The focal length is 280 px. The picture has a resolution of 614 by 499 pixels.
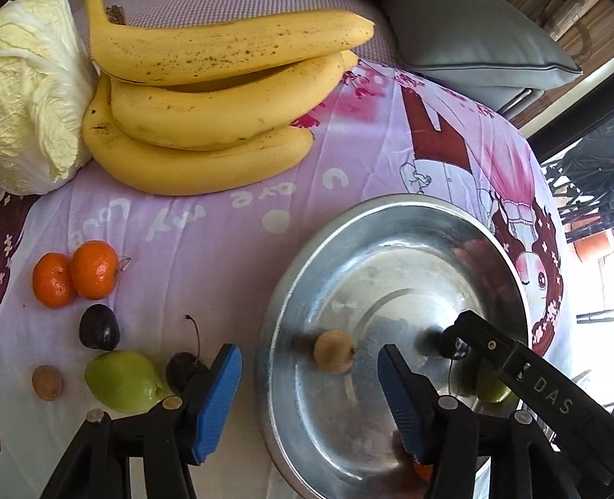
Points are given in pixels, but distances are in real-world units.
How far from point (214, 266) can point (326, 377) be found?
0.334ft

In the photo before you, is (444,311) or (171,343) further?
(444,311)

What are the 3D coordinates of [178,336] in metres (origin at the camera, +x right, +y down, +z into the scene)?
(-0.080, 0.053, 0.151)

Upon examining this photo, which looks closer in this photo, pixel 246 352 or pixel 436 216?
pixel 246 352

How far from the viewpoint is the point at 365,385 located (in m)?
0.168

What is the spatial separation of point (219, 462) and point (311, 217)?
0.586 feet

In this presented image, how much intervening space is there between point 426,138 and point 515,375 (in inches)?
9.11

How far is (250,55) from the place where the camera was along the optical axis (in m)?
0.125

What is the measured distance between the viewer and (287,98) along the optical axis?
153 millimetres

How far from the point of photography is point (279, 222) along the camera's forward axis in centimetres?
18.5

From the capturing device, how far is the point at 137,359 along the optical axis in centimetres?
12.6

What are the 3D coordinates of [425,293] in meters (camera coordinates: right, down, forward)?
(0.092, 0.033, 0.197)

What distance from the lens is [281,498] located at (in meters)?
0.128

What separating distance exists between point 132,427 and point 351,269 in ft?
0.516

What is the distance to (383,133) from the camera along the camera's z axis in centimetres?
23.7

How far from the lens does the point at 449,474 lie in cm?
4.0

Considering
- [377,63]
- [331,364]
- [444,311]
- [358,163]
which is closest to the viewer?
[331,364]

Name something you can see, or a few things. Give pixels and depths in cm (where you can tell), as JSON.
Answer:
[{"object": "cherry", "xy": [186, 369], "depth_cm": 13.2}, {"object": "green fruit", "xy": [125, 381], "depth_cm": 11.4}, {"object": "small brown fruit", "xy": [334, 351], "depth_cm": 14.9}, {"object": "steel bowl", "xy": [398, 201], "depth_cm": 17.2}, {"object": "dark plum", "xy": [100, 326], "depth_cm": 12.5}, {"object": "pale cabbage", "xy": [18, 92]}]
